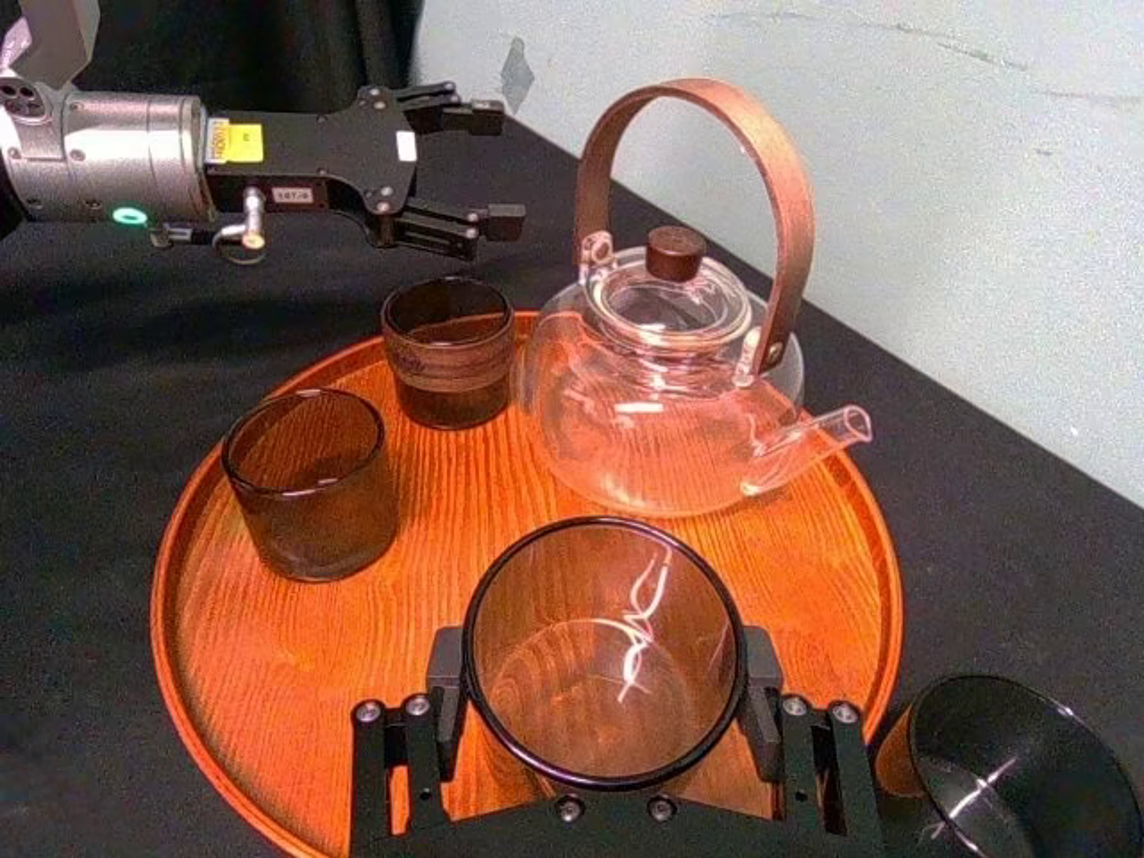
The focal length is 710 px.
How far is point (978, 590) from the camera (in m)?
0.325
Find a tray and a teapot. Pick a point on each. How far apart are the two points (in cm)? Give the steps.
Tray: pixel (269, 656), depth ≈ 28.2 cm
Teapot: pixel (662, 374), depth ≈ 30.7 cm
Offset across the image ≈ 19.9 cm
Depth offset = 30.7 - 28.2 = 2.5 cm
Distance = √(offset across the image² + depth offset²) = √(19.9² + 2.5²) = 20.1 cm
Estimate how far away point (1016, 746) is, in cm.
23.9
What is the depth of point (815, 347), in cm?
47.3
